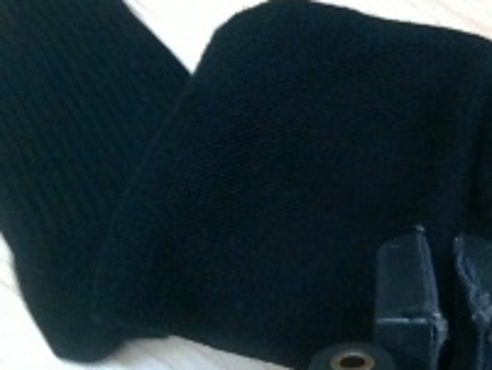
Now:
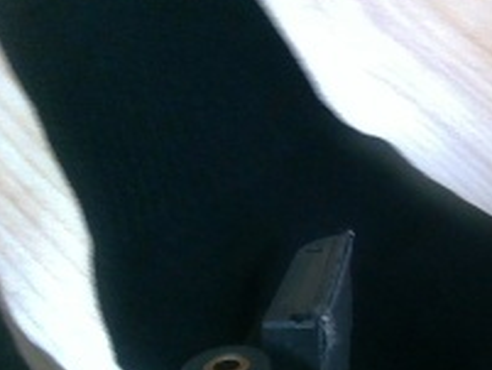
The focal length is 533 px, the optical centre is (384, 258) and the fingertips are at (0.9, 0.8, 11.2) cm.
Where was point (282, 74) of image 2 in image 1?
[168, 78]
